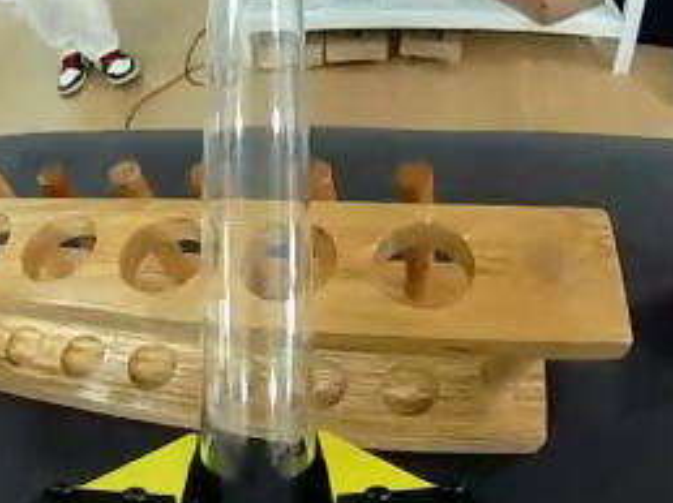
Input: How far does the camera sit from the point at (329, 58)?
Output: That's 1510 millimeters.
Input: What's the camera depth reading for the point at (194, 53)?
Output: It's 1684 millimeters away.
Input: I'm trying to tell which is farther from the camera, the point at (241, 196) or the point at (319, 387).
Output: The point at (319, 387) is deeper.
Input: Work out which of the point at (89, 9) and the point at (343, 332) is closer to the camera.
Output: Closer: the point at (343, 332)
Input: How far from the camera would you say the point at (395, 501) is?
Output: Its depth is about 81 millimeters.
Input: how far apart the point at (395, 501) and the point at (89, 9)
Output: I get 1665 millimeters.
